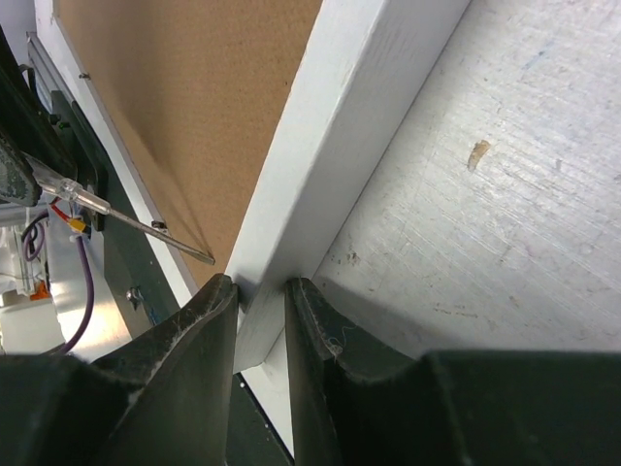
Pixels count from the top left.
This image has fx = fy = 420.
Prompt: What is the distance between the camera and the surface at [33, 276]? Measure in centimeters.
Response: Roughly 121.6 centimeters.

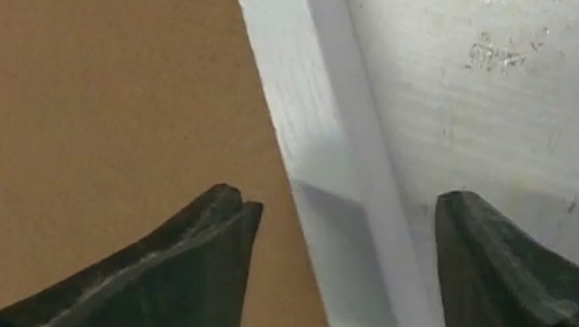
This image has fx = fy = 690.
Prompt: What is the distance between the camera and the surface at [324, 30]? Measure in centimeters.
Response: Roughly 16.5 centimeters.

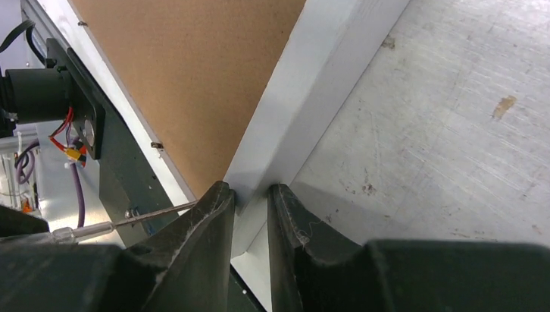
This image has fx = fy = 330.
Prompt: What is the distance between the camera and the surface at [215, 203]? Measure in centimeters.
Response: Roughly 10.9 centimeters.

